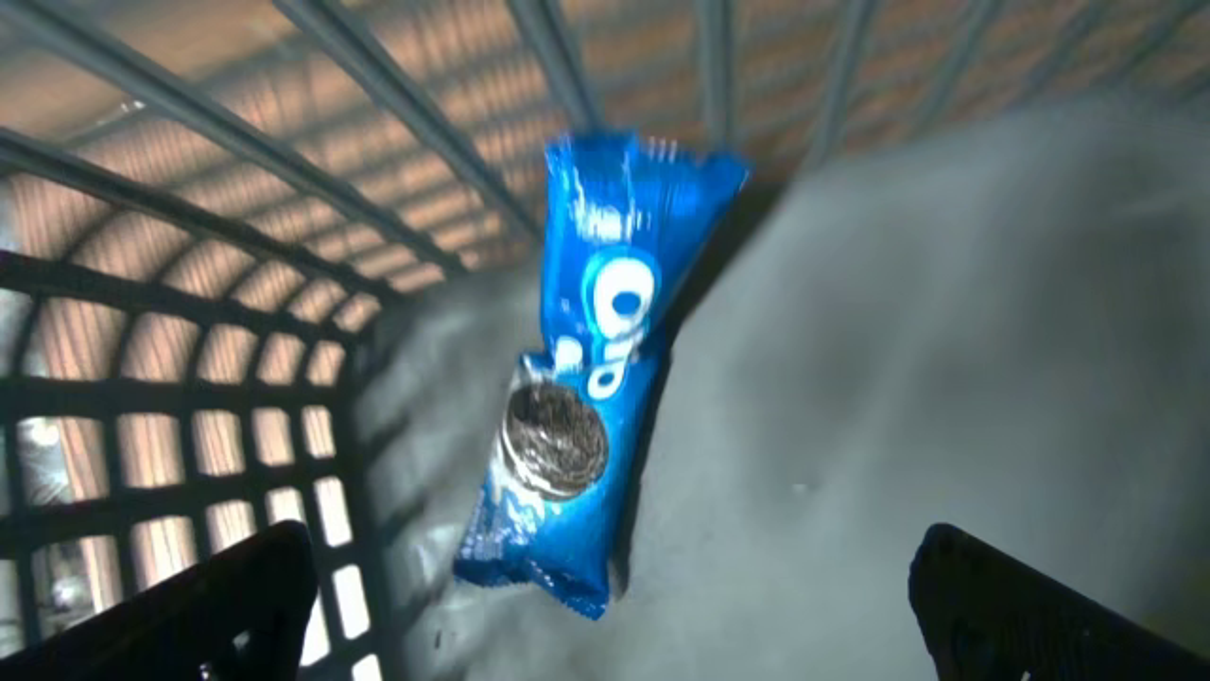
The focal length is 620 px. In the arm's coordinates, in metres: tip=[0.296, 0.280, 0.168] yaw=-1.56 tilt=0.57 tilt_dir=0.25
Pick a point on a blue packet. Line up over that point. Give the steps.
Blue packet: pixel (639, 195)
Where the gripper would land: (663, 462)
Error right in the image ~ -0.002 m
Error up in the image ~ 0.081 m
Image right, in the arm's axes = (cos(yaw), sin(yaw)) = (cos(-1.56), sin(-1.56)) = (0.011, -1.000)
Image up, in the arm's axes = (-sin(yaw), cos(yaw)) = (1.000, 0.011)
Move = error right * image right + error up * image up = -0.002 * (0.011, -1.000) + 0.081 * (1.000, 0.011) = (0.081, 0.003) m
Goal = tip + move = (0.296, 0.280) + (0.081, 0.003) = (0.377, 0.283) m
Distance to move = sqrt(0.081**2 + 0.003**2) = 0.081 m
Lined up before moving (within 0.02 m)? 0.081 >= 0.02, so no
